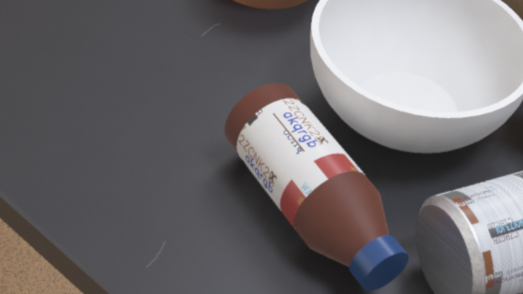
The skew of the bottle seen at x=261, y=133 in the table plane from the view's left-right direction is 59°.
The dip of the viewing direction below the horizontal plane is 46°.
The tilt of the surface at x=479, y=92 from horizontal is 47°.
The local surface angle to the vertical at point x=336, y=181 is 83°.
